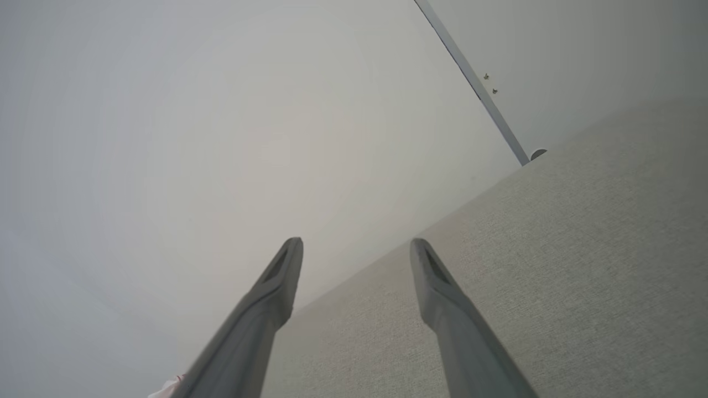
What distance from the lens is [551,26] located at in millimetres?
588

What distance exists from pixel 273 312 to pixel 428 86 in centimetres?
60.5

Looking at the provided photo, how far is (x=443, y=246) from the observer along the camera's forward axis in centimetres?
39.7

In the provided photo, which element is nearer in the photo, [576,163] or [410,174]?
[576,163]

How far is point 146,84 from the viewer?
1.983ft

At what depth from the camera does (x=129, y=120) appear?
632 millimetres

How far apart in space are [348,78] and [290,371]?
56.3 centimetres

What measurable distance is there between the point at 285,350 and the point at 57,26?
0.847m

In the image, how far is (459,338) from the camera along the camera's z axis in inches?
2.71

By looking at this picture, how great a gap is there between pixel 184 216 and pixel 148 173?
0.139 meters

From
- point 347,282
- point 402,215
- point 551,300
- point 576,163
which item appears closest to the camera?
point 551,300

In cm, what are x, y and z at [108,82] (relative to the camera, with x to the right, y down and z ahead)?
(-56.0, -26.8, 59.8)

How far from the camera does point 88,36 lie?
0.569m

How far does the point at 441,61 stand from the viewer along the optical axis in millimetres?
568

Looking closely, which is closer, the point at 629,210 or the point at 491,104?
the point at 629,210

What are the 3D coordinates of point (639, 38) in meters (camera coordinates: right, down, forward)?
(0.649, -0.366, 0.578)

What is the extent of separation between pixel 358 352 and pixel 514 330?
0.187 meters

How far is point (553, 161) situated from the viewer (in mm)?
389

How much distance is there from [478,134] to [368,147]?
0.249 m

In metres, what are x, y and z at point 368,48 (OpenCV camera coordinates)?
(0.031, -0.318, 0.571)

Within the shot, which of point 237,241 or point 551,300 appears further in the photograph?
point 237,241

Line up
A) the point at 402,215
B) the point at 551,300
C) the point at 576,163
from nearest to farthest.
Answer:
1. the point at 551,300
2. the point at 576,163
3. the point at 402,215

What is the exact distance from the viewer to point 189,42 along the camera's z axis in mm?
576
